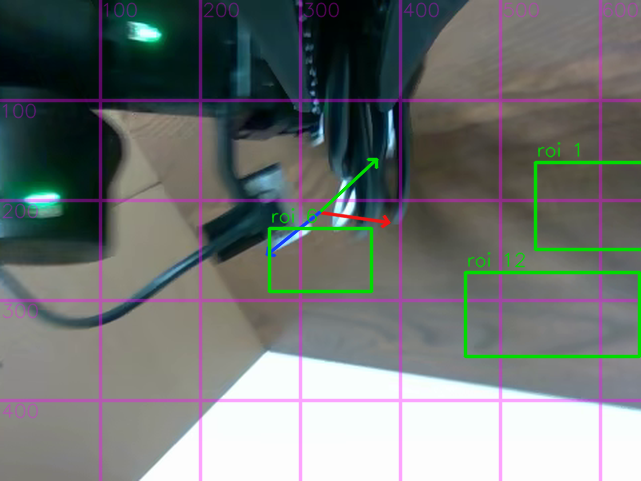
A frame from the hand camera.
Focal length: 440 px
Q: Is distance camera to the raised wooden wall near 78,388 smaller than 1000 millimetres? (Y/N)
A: Y.
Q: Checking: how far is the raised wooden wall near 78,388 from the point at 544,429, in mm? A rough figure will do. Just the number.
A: 684
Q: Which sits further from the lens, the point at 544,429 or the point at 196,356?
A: point at 196,356
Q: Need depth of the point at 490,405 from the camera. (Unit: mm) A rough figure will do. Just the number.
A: 516
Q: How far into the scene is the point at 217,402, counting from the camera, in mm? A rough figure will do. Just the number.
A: 854
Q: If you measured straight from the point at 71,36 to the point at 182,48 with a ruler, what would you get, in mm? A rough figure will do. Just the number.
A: 42
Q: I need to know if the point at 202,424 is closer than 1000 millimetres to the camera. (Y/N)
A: Y.
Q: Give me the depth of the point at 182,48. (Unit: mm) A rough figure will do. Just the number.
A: 195
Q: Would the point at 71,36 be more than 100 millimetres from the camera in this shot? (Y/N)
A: Y.
